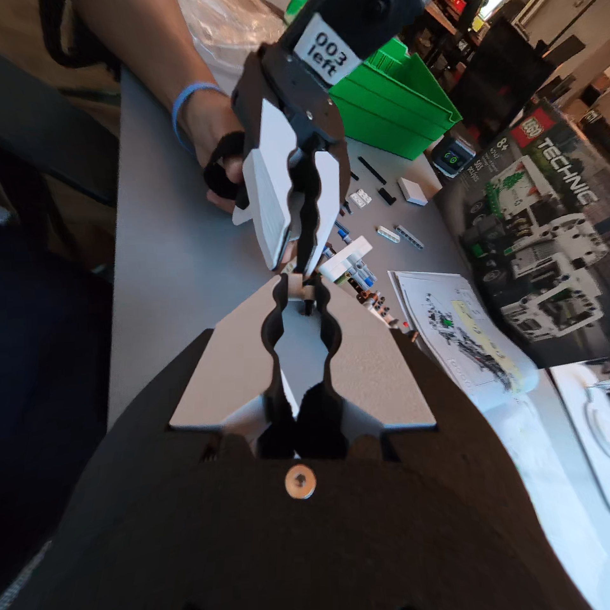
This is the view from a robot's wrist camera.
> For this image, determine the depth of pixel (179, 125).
25.2cm
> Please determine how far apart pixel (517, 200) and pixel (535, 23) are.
695.4cm
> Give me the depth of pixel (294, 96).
16.5cm
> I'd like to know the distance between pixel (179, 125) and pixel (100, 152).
8.9cm
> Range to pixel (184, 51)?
24.4cm
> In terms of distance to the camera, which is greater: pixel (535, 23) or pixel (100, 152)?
pixel (535, 23)
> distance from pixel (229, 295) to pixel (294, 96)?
15.1cm
